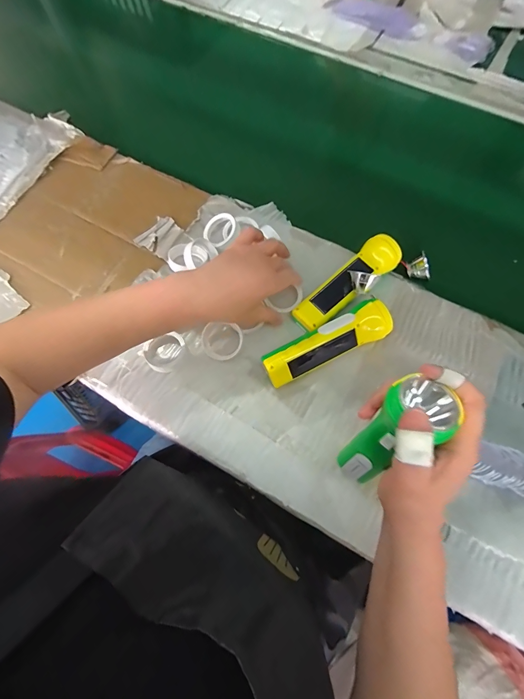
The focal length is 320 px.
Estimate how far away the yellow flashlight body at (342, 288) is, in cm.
43.0
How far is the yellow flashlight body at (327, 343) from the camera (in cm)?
39.9
